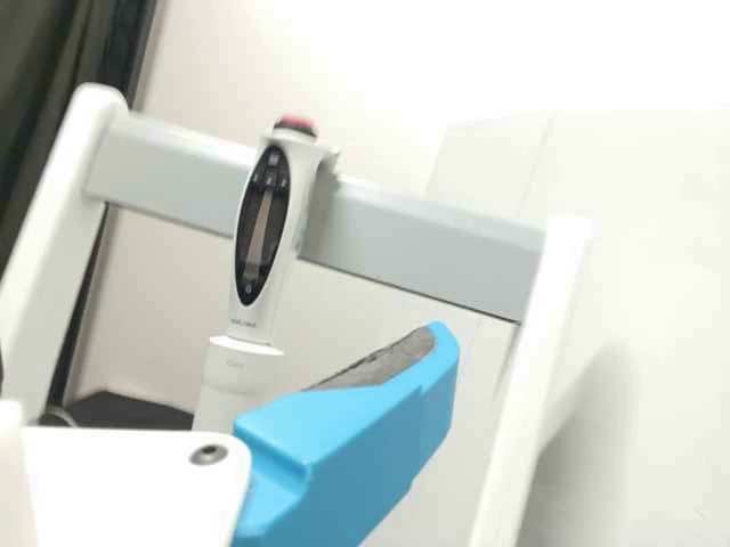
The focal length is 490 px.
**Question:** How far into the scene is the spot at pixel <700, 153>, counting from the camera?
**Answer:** The spot at pixel <700, 153> sits 27.2 centimetres from the camera.

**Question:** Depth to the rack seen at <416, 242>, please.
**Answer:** The camera is separated from the rack seen at <416, 242> by 26.5 centimetres.

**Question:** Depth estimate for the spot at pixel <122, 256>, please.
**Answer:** The spot at pixel <122, 256> has a depth from the camera of 117.3 centimetres.

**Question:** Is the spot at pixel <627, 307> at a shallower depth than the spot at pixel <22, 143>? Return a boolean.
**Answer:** True

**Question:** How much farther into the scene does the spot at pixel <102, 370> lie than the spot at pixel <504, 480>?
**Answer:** With the spot at pixel <504, 480> set to zero depth, the spot at pixel <102, 370> sits at 100.8 centimetres.

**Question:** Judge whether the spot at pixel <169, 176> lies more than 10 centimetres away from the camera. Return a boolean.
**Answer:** True

